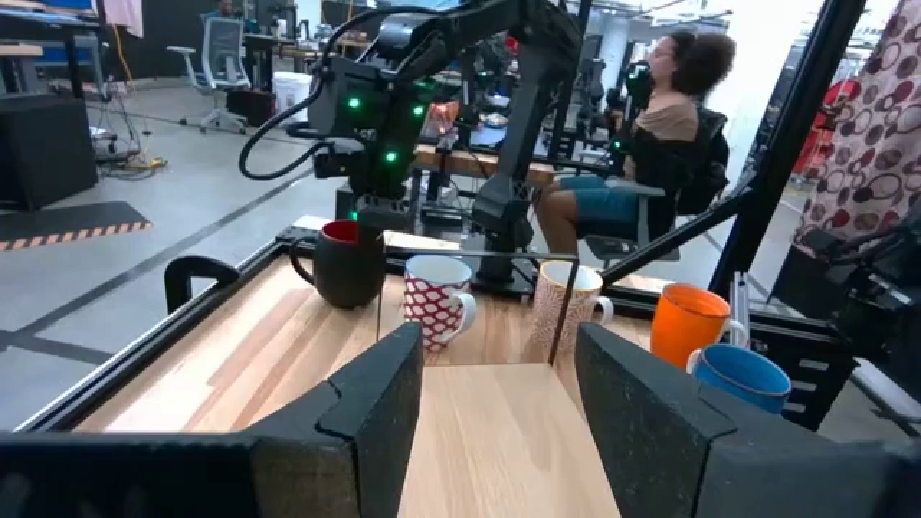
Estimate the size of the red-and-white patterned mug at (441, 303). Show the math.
True span ≈ 11.9 cm
Opposite edges: (441, 256), (441, 348)
Apparent span = 348 - 256 = 92 px
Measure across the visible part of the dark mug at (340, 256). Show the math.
True span ≈ 12.5 cm
Opposite edges: (324, 226), (366, 303)
Apparent span = √((366 - 324)² + (303 - 226)²) = 88 px
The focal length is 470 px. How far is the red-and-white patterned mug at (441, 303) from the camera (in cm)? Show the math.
Distance = focal length · true span / apparent span = 470 · 11.9 / 92 = 60.8 cm
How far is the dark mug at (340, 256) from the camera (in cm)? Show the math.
Distance = focal length · true span / apparent span = 470 · 12.5 / 88 = 66.8 cm
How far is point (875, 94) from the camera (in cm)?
224.7
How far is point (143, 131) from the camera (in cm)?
468.2
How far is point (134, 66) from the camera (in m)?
5.141
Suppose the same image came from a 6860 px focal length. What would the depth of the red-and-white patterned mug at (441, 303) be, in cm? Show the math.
Distance = focal length · true span / apparent span = 6860 · 11.9 / 92 = 887.3 cm
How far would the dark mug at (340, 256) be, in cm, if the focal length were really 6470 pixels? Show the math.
Distance = focal length · true span / apparent span = 6470 · 12.5 / 88 = 919.0 cm
